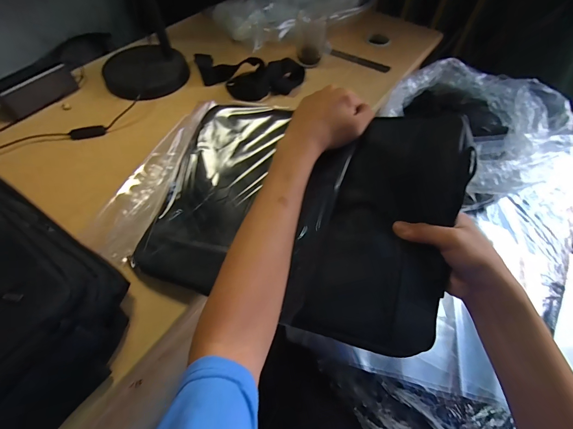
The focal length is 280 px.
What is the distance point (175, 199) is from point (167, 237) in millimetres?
52

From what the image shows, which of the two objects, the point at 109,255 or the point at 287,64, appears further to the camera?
the point at 287,64

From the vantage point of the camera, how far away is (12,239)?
296mm

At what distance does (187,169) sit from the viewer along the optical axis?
39.3 cm

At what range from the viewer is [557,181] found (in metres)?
0.683

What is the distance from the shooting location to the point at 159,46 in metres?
0.567

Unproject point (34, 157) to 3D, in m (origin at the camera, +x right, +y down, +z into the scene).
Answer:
(-0.395, -0.089, 0.439)

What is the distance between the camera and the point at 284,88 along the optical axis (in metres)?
0.590

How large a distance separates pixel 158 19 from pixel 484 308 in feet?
2.264

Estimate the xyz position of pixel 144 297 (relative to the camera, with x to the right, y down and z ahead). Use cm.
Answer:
(-17.5, 10.2, 34.3)

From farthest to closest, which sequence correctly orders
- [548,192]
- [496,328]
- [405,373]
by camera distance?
[548,192]
[405,373]
[496,328]

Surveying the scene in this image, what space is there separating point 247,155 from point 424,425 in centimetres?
54.9

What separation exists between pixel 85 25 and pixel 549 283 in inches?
60.37

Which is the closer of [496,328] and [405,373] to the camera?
[496,328]

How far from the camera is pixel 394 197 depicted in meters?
0.314

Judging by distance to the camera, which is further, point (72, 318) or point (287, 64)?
point (287, 64)

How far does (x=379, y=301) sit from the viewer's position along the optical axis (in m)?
0.283

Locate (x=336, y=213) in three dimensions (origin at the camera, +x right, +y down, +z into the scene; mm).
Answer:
(58, -1, 323)

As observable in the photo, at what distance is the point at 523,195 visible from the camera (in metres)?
0.660

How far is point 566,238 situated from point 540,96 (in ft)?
1.030

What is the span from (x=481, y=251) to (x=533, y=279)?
39.3 centimetres

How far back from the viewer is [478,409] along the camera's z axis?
0.414 metres

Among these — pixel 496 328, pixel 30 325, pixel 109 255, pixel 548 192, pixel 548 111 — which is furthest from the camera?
pixel 548 192
